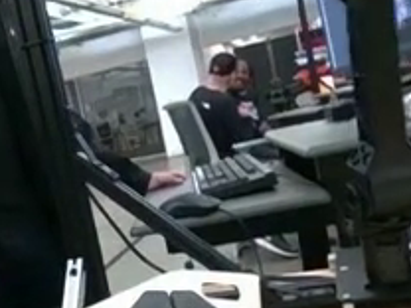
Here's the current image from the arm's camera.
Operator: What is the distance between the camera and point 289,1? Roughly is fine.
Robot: 487 centimeters
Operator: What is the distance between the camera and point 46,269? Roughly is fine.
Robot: 131 centimeters
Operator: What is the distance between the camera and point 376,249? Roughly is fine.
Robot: 76 centimeters
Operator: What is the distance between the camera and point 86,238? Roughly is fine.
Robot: 80 centimeters
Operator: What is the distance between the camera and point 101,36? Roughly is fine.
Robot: 472 centimeters
